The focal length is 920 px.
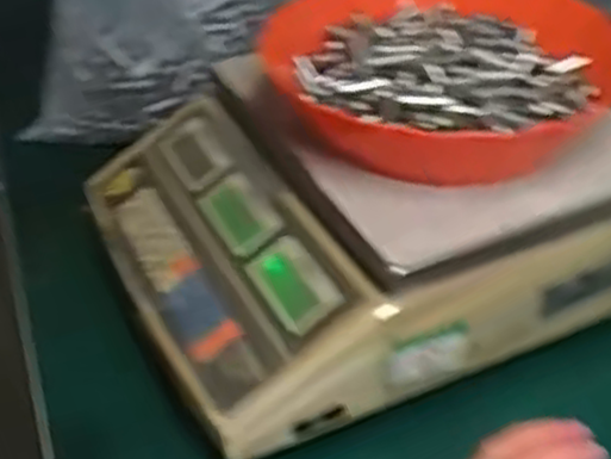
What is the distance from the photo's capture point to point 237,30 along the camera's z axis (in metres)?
0.82

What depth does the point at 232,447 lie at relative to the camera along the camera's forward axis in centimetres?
46.1

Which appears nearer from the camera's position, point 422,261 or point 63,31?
point 422,261

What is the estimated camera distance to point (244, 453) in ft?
1.53

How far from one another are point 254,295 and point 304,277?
0.114 ft

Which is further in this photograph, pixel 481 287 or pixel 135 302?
pixel 135 302

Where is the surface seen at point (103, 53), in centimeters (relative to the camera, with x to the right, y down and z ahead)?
(-14.9, -13.1, 70.4)

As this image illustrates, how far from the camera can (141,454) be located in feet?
1.96

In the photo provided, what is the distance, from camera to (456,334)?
48.3 cm

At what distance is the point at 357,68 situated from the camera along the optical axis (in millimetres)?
525

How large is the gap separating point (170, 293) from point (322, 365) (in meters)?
0.12

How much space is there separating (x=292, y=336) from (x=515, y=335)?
0.414 ft

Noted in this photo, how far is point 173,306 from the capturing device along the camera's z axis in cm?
53.7

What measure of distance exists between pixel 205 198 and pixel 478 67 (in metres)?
0.18

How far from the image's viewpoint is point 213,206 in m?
0.57

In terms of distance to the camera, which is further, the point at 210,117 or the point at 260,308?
the point at 210,117

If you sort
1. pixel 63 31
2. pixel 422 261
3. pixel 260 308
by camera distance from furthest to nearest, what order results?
pixel 63 31 > pixel 260 308 > pixel 422 261

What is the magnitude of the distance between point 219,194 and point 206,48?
27.1 centimetres

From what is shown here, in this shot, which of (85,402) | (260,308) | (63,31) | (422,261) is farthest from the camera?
(63,31)

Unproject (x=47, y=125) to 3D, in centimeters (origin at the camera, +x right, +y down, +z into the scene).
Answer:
(-20.5, -8.2, 75.8)

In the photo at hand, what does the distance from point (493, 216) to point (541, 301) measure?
0.06 metres

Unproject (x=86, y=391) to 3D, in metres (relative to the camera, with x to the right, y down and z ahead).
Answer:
(-0.133, 0.099, 0.574)

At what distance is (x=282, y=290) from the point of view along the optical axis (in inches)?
19.77
